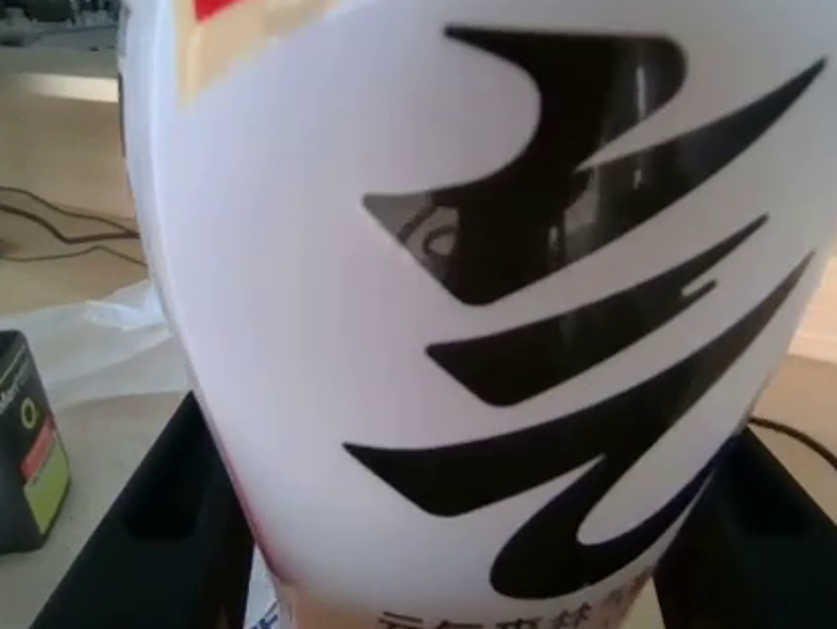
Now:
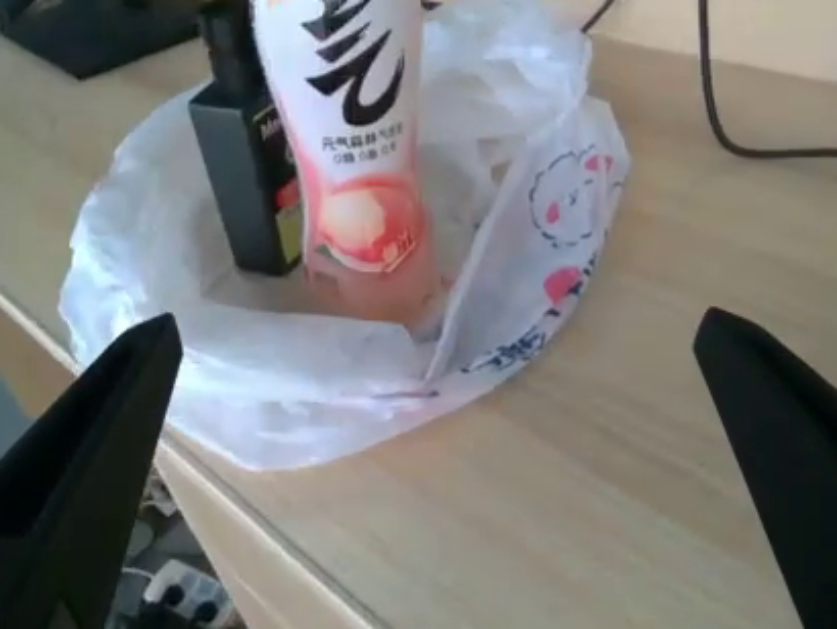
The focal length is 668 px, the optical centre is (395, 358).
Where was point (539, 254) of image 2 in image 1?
hidden
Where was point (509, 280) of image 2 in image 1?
hidden
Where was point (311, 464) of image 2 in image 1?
out of view
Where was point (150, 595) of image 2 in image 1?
out of view
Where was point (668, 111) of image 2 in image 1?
hidden
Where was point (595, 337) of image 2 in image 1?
hidden
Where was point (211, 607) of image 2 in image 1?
out of view
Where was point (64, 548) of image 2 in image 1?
on the gripper
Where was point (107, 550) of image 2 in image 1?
on the gripper
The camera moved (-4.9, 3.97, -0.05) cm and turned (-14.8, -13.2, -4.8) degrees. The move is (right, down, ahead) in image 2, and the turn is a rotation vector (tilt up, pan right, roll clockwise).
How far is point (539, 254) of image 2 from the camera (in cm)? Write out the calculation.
In image 1: hidden, so can't triangulate
Depth by eye ≈ 31.3 cm
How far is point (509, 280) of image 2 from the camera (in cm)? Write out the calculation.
In image 1: hidden, so can't triangulate
Depth by eye ≈ 29.8 cm
